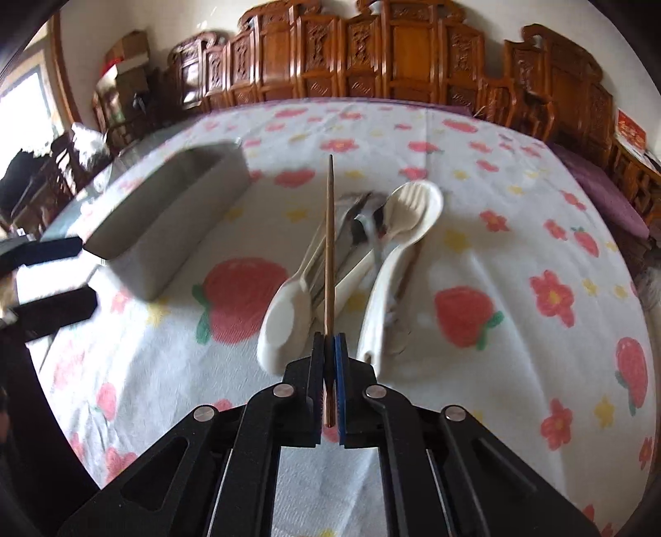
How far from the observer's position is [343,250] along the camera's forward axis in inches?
8.09

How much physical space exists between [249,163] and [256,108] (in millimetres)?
448

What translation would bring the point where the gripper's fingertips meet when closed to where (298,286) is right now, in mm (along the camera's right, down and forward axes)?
(-21, -31, 37)

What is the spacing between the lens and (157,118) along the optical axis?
4.252ft

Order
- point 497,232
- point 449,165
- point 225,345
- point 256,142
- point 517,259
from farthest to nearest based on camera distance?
point 256,142
point 449,165
point 497,232
point 517,259
point 225,345

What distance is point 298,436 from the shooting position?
0.066 m

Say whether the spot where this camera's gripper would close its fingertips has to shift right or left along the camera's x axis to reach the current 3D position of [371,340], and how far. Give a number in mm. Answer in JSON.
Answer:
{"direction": "right", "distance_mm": 23}

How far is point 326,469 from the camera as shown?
10.8 centimetres

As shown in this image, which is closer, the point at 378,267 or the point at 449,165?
the point at 378,267

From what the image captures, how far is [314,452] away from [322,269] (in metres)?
0.125

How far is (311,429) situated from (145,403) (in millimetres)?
150

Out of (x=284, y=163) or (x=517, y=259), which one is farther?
(x=284, y=163)

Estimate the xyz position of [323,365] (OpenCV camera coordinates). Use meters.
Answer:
(-0.002, 0.034, 0.097)

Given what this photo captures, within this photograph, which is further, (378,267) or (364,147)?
(364,147)

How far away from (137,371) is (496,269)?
302 millimetres

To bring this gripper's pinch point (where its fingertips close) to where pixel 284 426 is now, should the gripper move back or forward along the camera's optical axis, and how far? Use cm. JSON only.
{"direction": "back", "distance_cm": 6.1}

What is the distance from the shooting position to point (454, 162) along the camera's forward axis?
297mm

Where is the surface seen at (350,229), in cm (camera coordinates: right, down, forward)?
(1.8, -4.2, 21.5)

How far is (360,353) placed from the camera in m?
0.142

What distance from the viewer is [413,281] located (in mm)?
180

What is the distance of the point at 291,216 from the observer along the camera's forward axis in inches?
9.43

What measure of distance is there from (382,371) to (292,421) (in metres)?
0.084

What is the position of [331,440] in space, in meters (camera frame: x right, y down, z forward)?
(0.002, 0.088, 0.119)

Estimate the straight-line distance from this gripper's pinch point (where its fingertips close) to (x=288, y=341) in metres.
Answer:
0.030

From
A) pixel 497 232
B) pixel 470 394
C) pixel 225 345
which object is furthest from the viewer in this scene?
pixel 497 232

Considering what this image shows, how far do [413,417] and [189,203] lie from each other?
23.4 centimetres

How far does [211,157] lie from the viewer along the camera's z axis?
29.3cm
